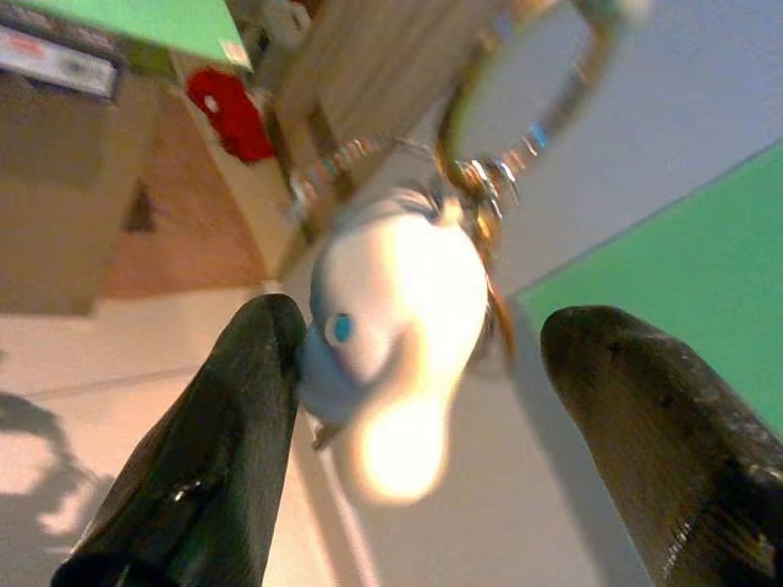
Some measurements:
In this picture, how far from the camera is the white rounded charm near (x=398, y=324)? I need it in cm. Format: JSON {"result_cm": 7.8}
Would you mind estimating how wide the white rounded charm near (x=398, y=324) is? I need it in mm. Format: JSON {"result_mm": 28}
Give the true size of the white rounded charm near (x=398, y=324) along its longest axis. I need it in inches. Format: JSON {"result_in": 2.0}
